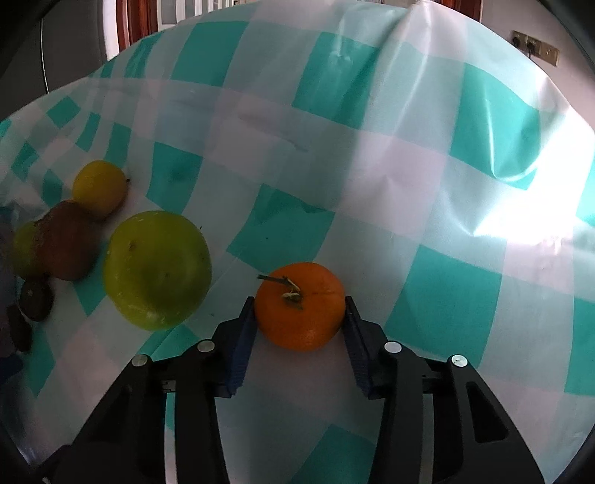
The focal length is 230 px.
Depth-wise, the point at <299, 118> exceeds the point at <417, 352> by 2.0 cm.
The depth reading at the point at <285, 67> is 9.8 cm.
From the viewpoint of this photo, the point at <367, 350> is 7.6 cm away.
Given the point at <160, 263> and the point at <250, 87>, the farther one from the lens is the point at <250, 87>.
